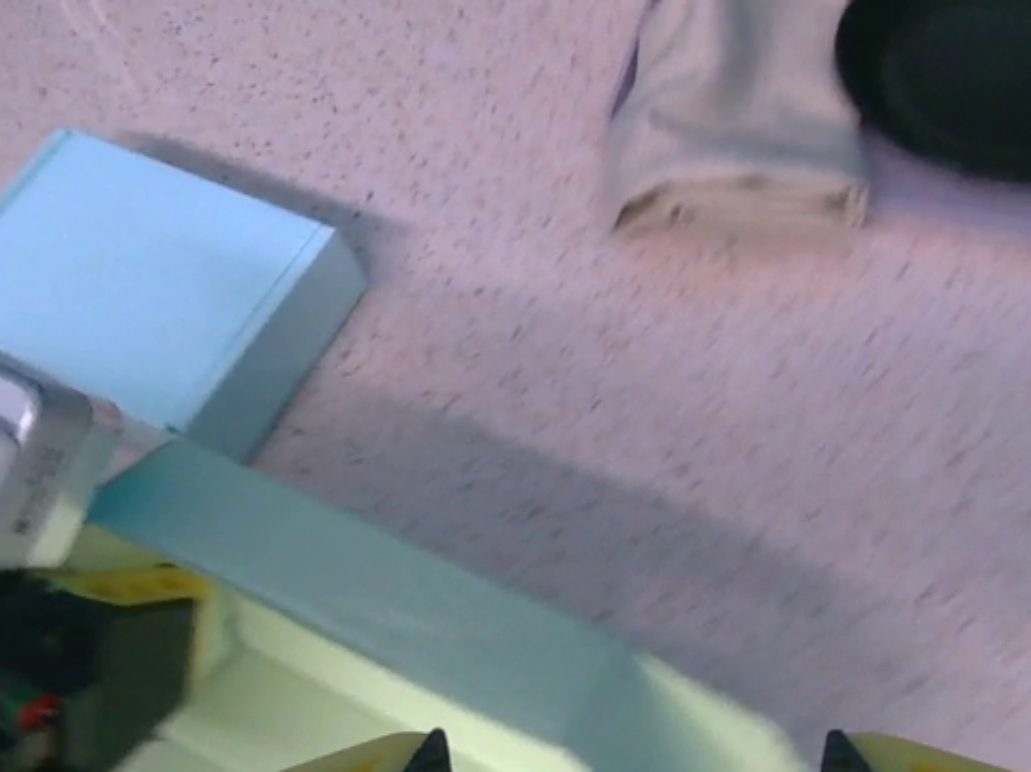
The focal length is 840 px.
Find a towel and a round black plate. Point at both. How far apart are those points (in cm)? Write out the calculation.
Towel: pixel (732, 133), depth ~ 33.6 cm
Round black plate: pixel (1002, 65), depth ~ 36.2 cm
Difference across the image ~ 12.8 cm
Depth difference = 36.2 - 33.6 = 2.6 cm
Distance = sqrt(difference across the image**2 + depth difference**2) = sqrt(12.8**2 + 2.6**2) = 13.1 cm
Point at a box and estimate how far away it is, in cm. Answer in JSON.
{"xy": [176, 296], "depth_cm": 32.8}
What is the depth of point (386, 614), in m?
0.206
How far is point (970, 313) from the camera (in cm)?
33.3
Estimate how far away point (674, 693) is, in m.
0.209
